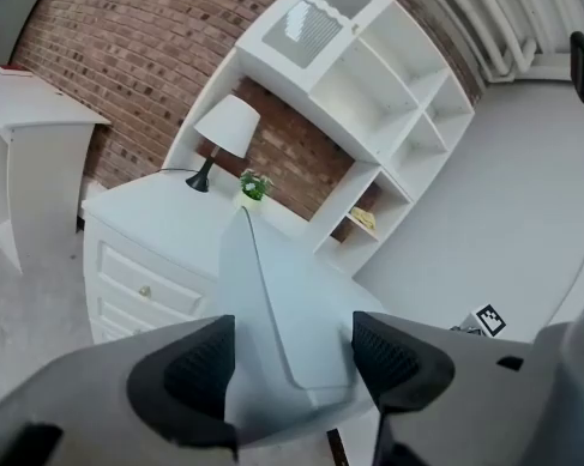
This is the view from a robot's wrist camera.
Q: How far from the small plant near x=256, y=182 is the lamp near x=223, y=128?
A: Roughly 23.8 centimeters in a straight line.
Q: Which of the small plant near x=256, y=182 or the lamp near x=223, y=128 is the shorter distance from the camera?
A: the lamp
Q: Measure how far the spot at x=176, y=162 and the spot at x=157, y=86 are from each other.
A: Just about 47.8 centimeters.
